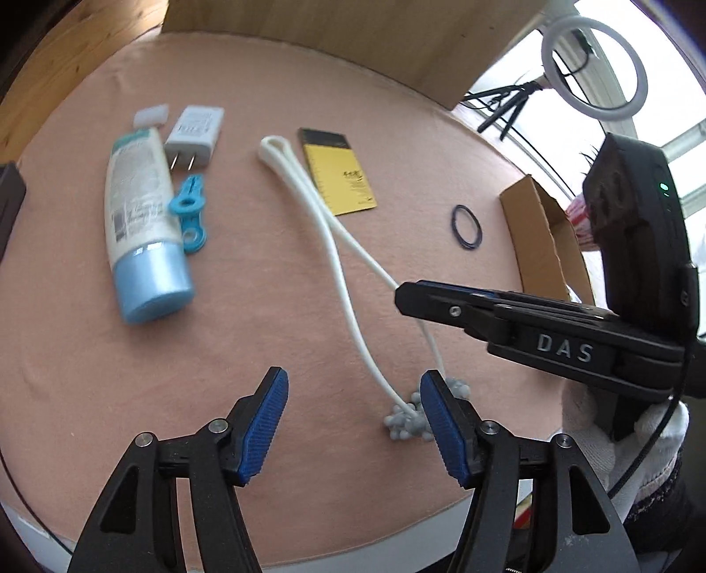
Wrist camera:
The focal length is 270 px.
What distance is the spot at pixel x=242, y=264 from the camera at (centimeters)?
roughly 15.6 cm
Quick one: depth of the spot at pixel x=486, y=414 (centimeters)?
roughly 21.7 cm
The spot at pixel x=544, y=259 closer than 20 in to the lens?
yes
